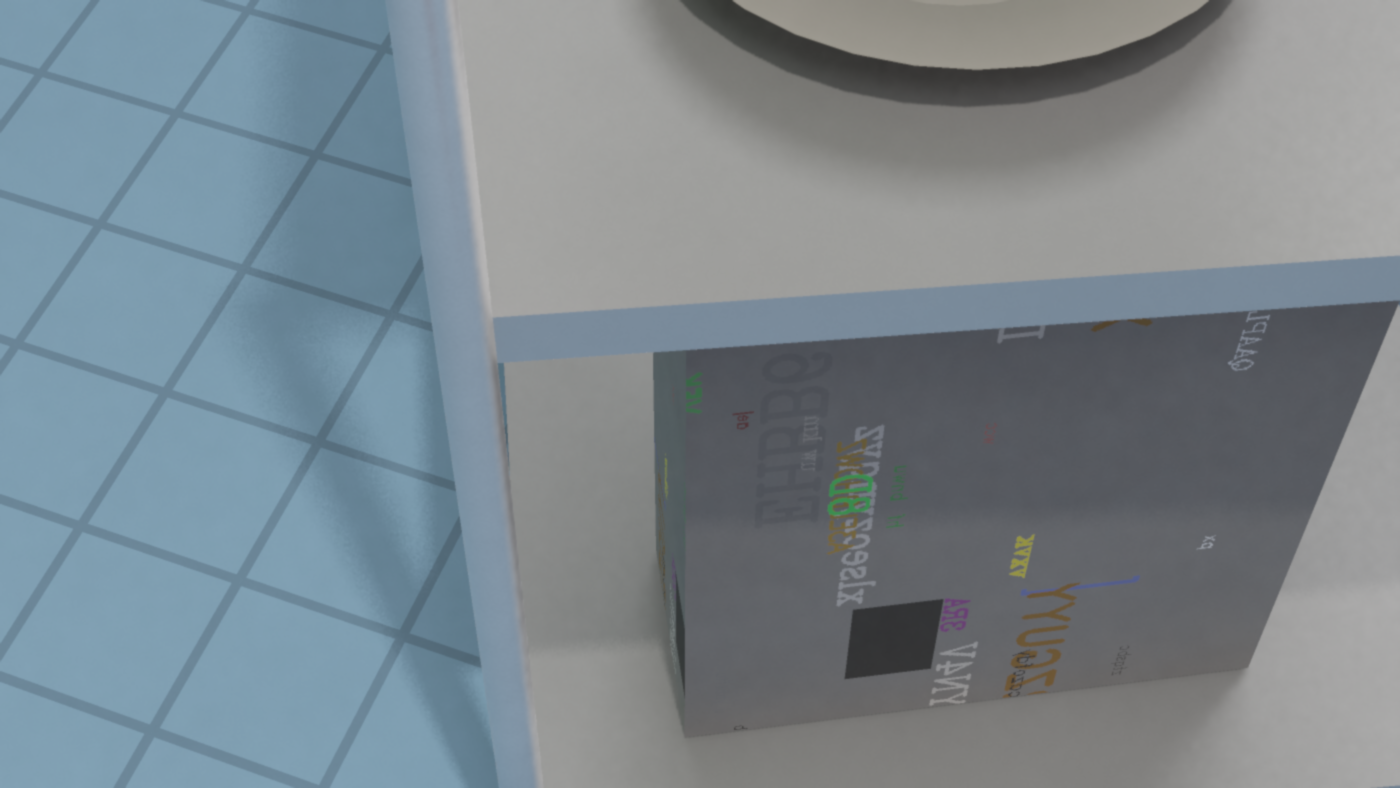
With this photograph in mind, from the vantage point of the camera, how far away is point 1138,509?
59.5 centimetres

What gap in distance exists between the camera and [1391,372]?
743 mm

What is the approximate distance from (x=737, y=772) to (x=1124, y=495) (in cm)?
14.6

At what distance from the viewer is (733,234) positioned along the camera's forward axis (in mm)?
454

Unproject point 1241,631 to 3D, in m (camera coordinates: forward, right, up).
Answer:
(0.659, 0.156, -0.068)

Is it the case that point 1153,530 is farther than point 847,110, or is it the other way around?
point 1153,530

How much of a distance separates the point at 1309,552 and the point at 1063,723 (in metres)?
0.10

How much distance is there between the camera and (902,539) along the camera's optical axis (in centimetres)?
59.1

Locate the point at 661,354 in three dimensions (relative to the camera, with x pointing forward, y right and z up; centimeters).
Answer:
(58.8, -1.0, 1.0)

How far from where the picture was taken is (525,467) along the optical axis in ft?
2.36

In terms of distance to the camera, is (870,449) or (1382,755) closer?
(870,449)

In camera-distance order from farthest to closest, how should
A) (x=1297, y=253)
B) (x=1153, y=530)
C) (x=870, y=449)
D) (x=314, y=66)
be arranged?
1. (x=314, y=66)
2. (x=1153, y=530)
3. (x=870, y=449)
4. (x=1297, y=253)

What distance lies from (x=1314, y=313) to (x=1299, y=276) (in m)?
0.08

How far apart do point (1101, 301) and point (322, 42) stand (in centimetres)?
46.3

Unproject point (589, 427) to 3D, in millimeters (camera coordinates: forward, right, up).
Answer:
(728, -35, -11)

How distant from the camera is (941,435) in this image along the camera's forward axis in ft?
1.82

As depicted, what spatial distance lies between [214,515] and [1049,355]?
0.31 metres

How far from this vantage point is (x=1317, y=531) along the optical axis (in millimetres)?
707

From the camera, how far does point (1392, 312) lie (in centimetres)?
53.8

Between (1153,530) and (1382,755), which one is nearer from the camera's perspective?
(1153,530)

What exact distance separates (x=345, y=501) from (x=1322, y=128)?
0.36 meters

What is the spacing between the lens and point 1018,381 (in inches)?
21.25

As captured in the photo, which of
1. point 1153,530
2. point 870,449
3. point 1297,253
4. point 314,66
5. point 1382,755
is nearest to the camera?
point 1297,253
